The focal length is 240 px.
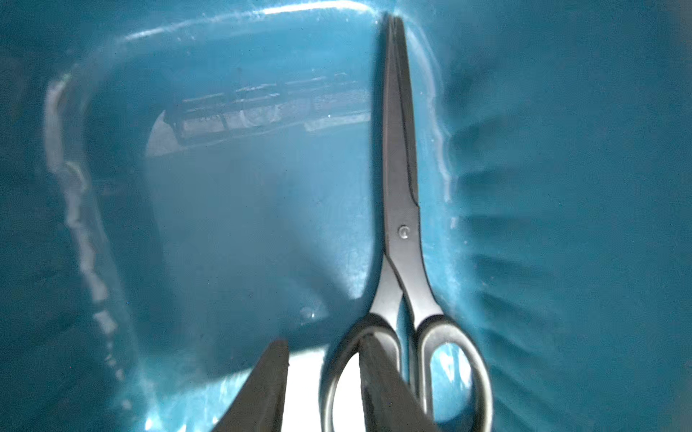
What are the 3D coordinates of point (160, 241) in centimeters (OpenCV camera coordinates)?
(-6.5, 1.0, 9.3)

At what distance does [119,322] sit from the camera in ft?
0.304

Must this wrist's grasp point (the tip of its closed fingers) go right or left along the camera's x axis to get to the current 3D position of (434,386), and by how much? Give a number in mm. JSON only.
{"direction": "right", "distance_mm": 46}

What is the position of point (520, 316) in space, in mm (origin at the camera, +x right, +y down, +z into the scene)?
(70, 36, 89)

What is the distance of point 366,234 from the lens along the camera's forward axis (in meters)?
0.101

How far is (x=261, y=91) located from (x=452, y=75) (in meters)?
0.070

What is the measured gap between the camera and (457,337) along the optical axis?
99 mm

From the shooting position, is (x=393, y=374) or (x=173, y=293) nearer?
(x=393, y=374)

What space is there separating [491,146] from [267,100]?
81 millimetres

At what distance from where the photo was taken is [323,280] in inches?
3.99

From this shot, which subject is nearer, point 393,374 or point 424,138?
point 393,374

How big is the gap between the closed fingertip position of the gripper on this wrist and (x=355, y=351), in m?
0.010

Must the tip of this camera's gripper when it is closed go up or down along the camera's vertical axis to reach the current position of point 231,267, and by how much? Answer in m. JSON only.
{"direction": "up", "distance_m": 0.030}

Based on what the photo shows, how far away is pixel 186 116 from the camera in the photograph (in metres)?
0.088

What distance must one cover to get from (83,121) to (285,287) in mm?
90

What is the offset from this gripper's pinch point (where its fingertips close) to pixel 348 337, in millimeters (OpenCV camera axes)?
(7, -3, 3)

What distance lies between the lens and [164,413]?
99 millimetres

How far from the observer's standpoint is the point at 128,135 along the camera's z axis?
8.7 cm

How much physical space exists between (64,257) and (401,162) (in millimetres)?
121

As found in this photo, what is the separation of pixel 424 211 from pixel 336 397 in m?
0.081

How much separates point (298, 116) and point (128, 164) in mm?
64

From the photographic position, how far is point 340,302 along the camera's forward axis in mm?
102

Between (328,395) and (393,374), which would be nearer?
(393,374)

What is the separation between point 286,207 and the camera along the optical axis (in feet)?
0.319

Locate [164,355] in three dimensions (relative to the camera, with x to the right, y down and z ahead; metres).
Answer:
(-0.067, 0.054, 0.098)
